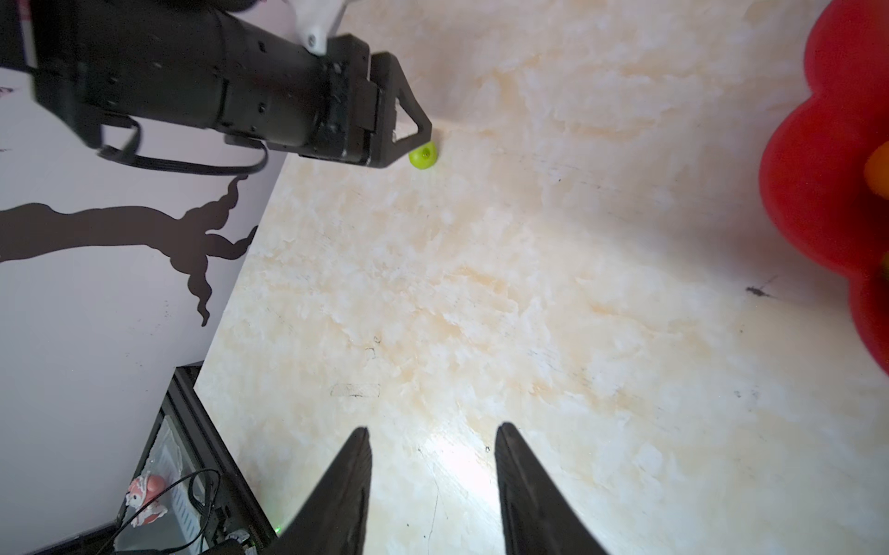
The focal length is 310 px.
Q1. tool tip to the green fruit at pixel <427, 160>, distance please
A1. 26.5 cm.

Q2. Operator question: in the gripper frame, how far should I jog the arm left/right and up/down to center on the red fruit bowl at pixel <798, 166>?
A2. 19.0 cm right, then 5.7 cm up.

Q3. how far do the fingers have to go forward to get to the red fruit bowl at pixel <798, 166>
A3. 10.0 cm.

